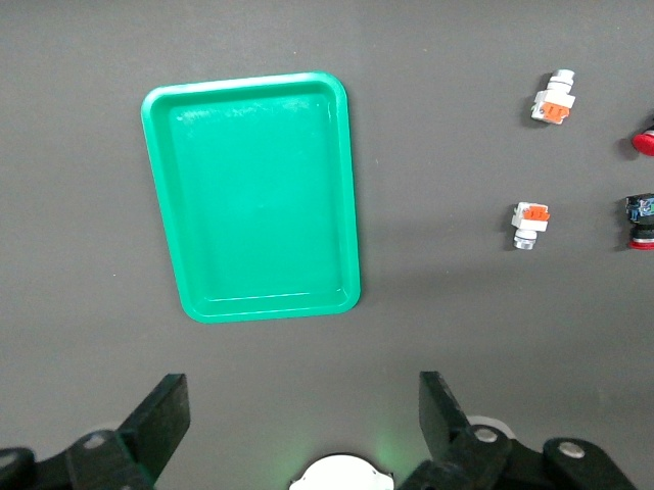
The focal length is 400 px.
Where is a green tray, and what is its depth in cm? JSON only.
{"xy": [254, 193], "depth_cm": 56.1}
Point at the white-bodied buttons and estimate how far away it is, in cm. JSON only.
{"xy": [529, 222], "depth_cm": 54.4}
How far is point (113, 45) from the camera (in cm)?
50.5
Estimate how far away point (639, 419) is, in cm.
67.4
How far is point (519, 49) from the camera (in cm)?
50.5
